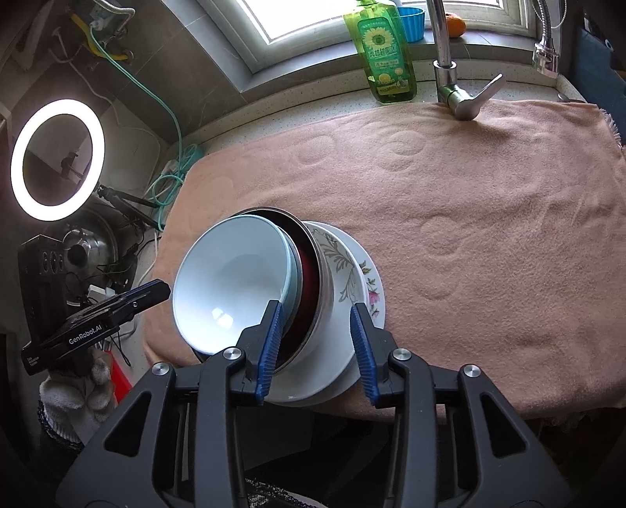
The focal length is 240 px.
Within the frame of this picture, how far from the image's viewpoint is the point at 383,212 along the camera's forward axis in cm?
26.0

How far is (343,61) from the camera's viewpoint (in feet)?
1.22

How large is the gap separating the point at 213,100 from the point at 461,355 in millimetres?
672

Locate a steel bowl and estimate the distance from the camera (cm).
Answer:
[313, 273], 16.4 cm

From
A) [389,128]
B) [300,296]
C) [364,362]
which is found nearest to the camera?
[364,362]

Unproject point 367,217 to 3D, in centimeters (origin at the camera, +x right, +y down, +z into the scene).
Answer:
(5.8, -3.7, 26.5)

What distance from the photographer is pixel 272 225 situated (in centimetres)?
16.5

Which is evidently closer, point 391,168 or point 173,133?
point 391,168

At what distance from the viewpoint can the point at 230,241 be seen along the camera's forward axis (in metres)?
0.18

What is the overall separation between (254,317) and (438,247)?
0.19 meters

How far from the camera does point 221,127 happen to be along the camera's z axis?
548mm

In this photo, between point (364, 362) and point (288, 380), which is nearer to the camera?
point (364, 362)

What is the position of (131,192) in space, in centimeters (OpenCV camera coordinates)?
(-51.0, -16.1, 51.5)

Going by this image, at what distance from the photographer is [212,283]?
0.608 feet

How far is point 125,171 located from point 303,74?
1.721 ft

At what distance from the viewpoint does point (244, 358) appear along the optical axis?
77 mm

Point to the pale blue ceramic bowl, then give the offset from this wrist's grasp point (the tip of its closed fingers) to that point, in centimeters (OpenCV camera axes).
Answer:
(231, 285), offset (-6.9, -0.8, 5.9)

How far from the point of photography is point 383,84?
1.092 ft

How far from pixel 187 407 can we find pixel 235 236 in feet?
0.45
